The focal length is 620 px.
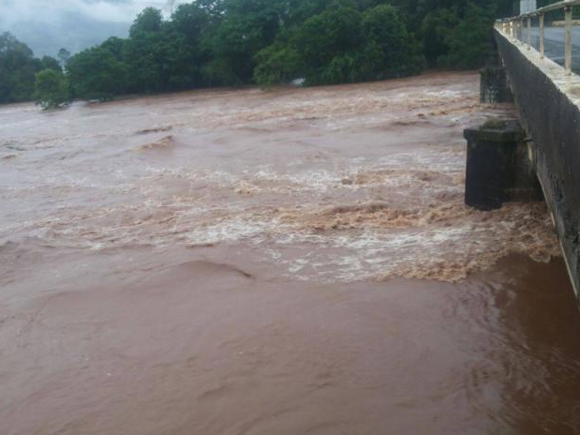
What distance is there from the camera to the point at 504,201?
30.0 ft

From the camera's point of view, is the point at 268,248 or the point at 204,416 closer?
the point at 204,416

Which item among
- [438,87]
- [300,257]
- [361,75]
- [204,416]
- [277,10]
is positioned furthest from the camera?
[277,10]

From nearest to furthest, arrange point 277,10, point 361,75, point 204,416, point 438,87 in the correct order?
1. point 204,416
2. point 438,87
3. point 361,75
4. point 277,10

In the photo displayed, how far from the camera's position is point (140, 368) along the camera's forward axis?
583cm

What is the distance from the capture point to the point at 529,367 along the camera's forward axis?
17.0 feet

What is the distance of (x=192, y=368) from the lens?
18.8 feet

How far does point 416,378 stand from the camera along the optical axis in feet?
17.1

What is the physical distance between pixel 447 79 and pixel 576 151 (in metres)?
29.0

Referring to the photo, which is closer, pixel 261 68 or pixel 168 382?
pixel 168 382

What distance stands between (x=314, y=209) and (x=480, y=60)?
27.9 m

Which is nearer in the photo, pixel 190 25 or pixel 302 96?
pixel 302 96

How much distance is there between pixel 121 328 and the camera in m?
6.76

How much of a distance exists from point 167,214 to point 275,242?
300cm

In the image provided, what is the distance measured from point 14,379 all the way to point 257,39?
38.0 m

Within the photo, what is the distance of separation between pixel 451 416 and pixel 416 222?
4797 mm

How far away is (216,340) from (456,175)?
700 cm

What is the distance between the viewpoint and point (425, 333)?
5977mm

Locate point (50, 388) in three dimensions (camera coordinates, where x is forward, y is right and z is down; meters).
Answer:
(5.75, -2.21, 1.58)

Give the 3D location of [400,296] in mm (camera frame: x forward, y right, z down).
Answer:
(6759, 1207, 865)

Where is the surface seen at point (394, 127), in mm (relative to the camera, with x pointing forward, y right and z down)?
(17879, 3023, -2603)

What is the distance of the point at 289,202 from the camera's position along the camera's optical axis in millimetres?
11099

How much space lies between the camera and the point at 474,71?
1365 inches
